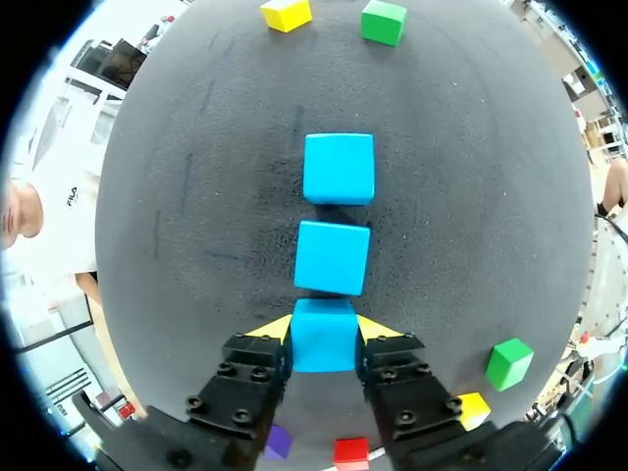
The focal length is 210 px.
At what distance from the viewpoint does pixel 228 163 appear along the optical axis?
12.2 centimetres

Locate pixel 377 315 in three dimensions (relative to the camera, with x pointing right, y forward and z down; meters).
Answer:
(0.033, 0.117, 0.046)

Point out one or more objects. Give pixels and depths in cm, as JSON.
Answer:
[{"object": "end blue cube", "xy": [324, 337], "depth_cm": 8.8}]

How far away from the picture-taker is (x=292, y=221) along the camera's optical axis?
0.392 feet

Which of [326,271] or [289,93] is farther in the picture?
[289,93]

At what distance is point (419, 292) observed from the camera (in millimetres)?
113

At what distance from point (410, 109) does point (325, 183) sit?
0.09 m

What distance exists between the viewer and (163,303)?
136 mm

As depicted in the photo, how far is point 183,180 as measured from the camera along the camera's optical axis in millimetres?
127

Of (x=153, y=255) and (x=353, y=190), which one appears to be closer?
(x=353, y=190)

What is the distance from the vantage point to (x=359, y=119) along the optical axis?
111 mm

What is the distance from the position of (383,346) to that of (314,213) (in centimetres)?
7.9

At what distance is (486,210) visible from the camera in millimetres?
105

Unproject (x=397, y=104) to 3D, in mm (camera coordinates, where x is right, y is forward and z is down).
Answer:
(48, 107, -88)

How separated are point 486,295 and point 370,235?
9.7 cm

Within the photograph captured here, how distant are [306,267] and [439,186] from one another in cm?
9.1

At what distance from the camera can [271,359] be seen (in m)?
0.07

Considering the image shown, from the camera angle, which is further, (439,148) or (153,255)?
(153,255)
